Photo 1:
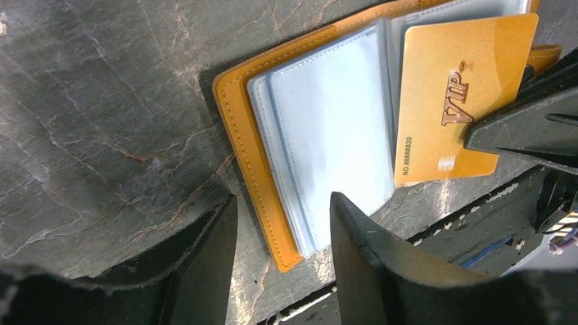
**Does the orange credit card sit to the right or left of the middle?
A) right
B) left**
A)

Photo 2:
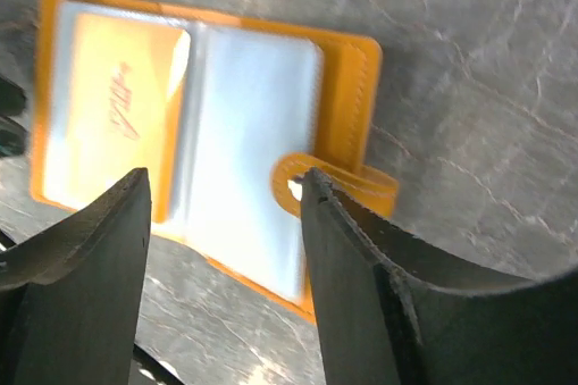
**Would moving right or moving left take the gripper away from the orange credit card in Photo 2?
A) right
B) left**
A)

